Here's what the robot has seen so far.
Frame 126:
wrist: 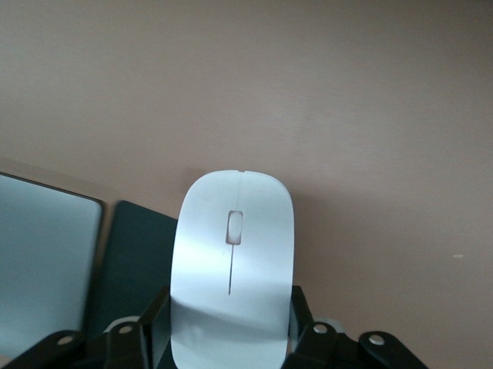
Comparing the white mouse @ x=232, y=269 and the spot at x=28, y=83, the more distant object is the spot at x=28, y=83.
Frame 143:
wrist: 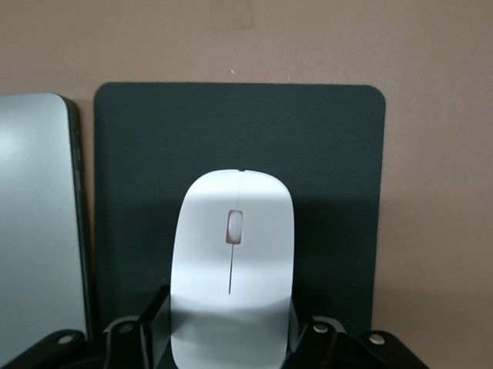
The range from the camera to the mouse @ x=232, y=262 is 14 cm.
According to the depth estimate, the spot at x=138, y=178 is 17 cm from the camera.
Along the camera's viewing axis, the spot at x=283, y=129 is 16 cm out.
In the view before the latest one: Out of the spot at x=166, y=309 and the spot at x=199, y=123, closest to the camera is the spot at x=166, y=309.
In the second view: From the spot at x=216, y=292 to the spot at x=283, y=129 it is 9 cm.
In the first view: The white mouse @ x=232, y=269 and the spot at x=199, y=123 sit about 20 cm from each other.
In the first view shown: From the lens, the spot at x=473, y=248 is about 28 cm away.
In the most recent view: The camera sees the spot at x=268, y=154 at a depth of 17 cm.
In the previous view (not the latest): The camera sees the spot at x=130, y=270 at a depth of 33 cm.
